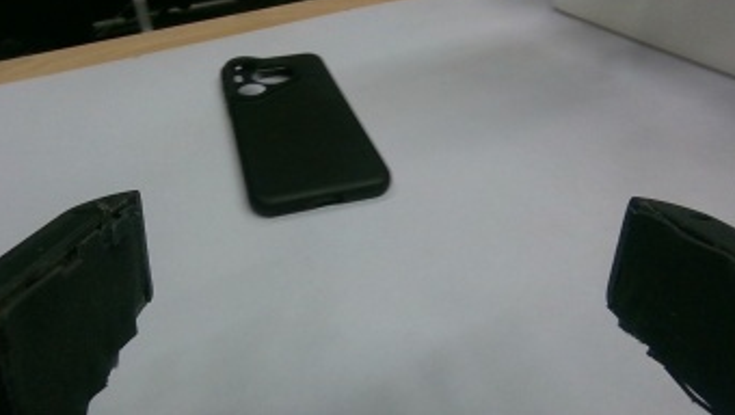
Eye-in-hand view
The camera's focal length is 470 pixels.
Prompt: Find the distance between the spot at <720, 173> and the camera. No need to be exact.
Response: about 11 inches

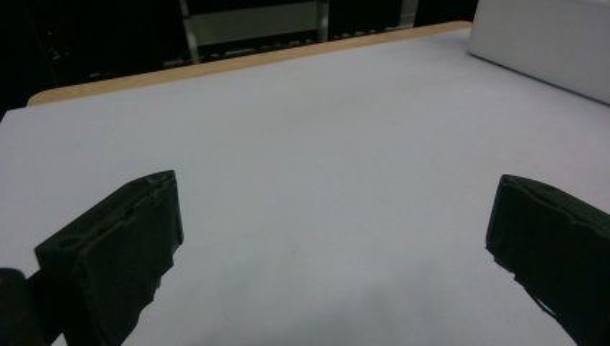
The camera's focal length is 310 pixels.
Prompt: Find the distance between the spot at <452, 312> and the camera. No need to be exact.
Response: about 7 inches

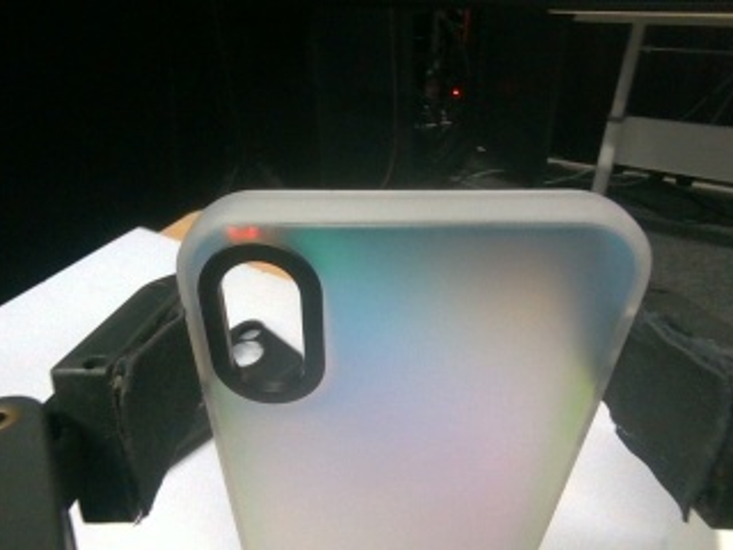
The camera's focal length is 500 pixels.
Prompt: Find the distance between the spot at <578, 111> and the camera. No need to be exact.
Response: about 67 inches

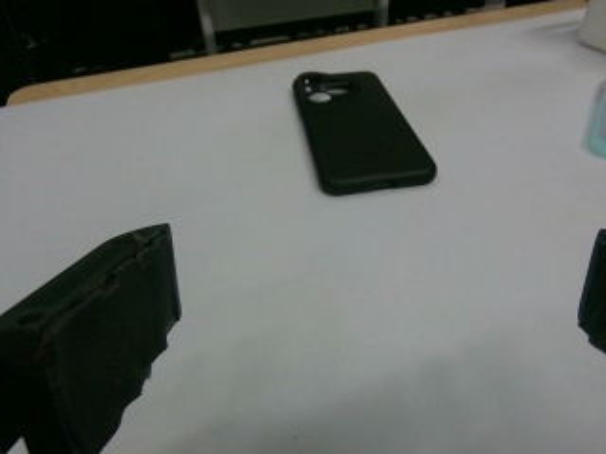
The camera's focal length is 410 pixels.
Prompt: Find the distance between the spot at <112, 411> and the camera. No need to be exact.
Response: about 3 inches

